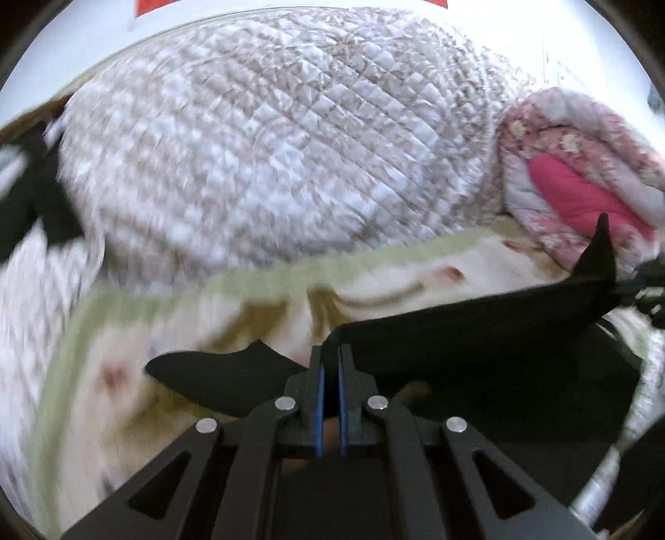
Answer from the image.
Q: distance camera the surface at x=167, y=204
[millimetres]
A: 321 millimetres.
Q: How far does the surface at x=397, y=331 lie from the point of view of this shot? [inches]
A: 6.1 inches.
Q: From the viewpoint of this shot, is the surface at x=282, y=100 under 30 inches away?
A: Yes.
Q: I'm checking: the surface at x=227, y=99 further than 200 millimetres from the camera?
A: Yes.
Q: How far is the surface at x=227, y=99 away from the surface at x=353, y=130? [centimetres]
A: 21.2 centimetres.
